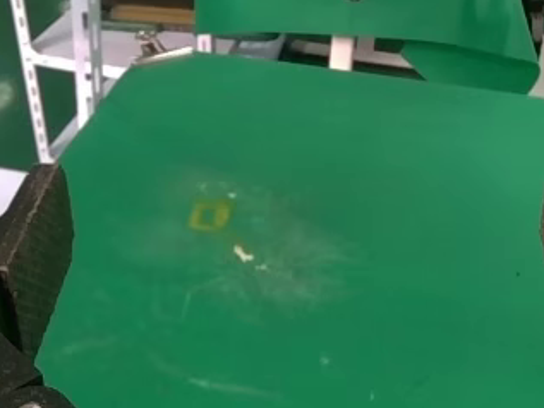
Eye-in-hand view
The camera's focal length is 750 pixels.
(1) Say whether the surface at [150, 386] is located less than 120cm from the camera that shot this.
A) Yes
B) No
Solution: A
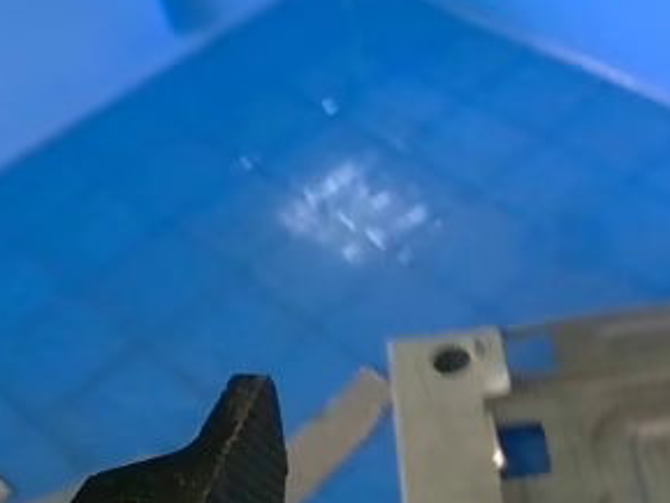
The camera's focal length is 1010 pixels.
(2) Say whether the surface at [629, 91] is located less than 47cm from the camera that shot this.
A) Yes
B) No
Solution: A
